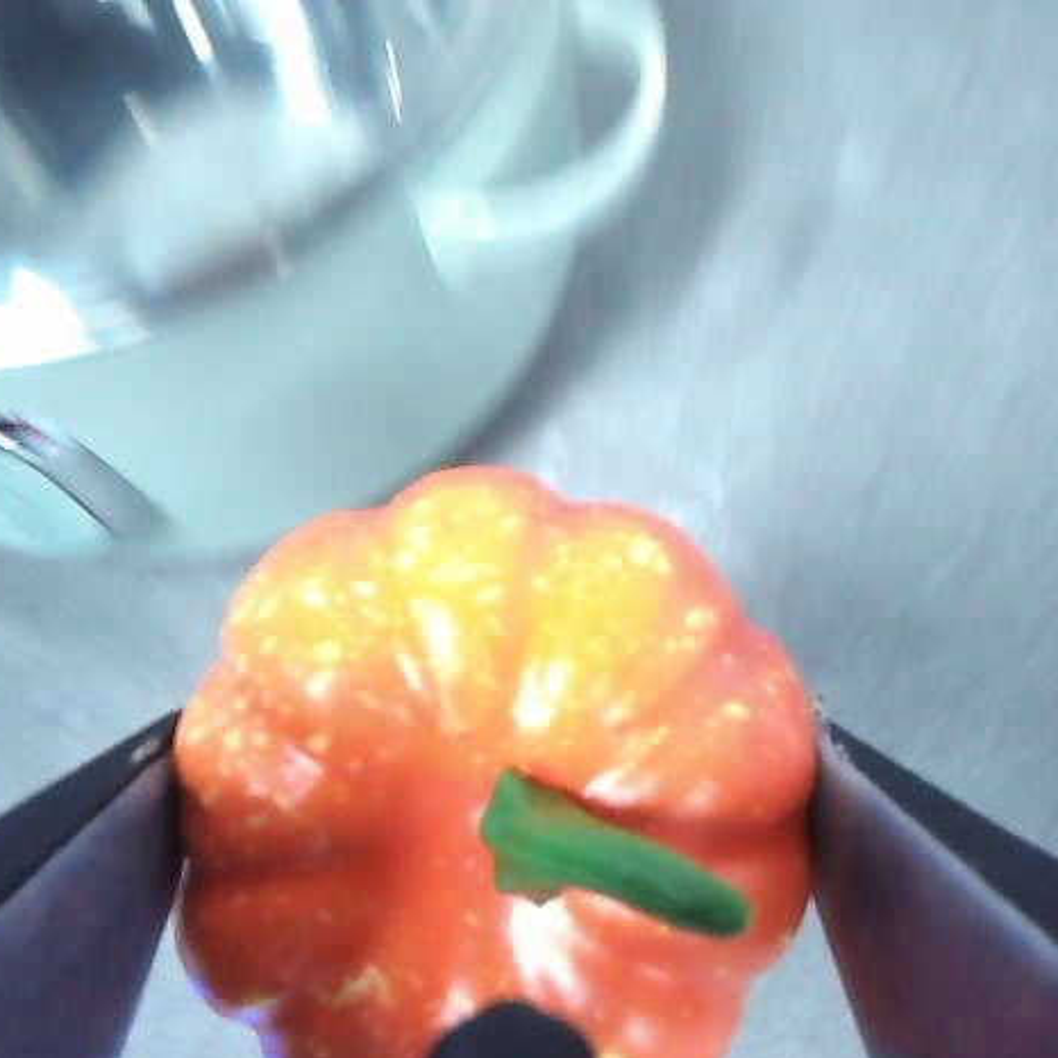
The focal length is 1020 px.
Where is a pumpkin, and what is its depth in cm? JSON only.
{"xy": [498, 775], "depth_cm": 11.1}
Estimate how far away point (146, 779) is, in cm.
11.8
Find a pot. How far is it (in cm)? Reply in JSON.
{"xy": [207, 366], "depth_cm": 22.3}
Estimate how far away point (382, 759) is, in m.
0.112
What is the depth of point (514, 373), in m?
0.312
